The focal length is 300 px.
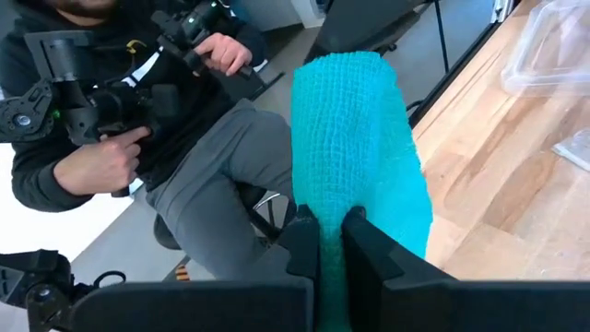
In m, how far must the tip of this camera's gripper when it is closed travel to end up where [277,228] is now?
1.206

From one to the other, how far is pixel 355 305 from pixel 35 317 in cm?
54.3

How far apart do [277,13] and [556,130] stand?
4002 millimetres

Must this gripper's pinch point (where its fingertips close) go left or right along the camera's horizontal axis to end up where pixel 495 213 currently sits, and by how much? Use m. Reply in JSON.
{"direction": "right", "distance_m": 0.173}

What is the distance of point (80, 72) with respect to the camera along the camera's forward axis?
0.336m

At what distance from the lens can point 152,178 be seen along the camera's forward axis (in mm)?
806

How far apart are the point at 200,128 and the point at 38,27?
37.9 cm

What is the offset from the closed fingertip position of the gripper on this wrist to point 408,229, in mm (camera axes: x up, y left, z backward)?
(-11, -40, -30)

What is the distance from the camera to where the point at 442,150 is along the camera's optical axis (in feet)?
1.192

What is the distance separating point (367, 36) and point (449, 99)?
0.340m

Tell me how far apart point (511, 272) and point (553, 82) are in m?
0.237

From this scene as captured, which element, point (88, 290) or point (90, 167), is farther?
point (88, 290)

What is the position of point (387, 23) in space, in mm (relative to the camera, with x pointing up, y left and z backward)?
(60, -37, -126)

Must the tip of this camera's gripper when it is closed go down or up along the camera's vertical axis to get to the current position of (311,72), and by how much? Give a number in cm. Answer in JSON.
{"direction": "up", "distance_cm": 5.5}

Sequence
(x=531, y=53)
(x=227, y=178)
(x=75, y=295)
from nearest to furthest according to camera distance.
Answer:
(x=531, y=53), (x=75, y=295), (x=227, y=178)

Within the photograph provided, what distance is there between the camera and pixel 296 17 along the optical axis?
367.2 cm

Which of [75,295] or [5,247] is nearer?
[75,295]

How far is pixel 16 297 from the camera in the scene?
0.415 m

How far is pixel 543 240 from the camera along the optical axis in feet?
0.806

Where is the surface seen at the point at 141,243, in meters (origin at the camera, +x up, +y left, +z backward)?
(-0.540, 1.117, -2.085)

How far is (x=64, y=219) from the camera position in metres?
2.460

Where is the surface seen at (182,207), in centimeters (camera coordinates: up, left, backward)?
(-10.2, 30.2, -75.9)

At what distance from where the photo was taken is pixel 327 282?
0.083 meters

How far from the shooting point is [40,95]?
329mm

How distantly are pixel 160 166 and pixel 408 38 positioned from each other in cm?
205.6

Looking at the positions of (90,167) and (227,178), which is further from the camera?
(227,178)

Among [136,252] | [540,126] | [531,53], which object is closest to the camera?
[540,126]
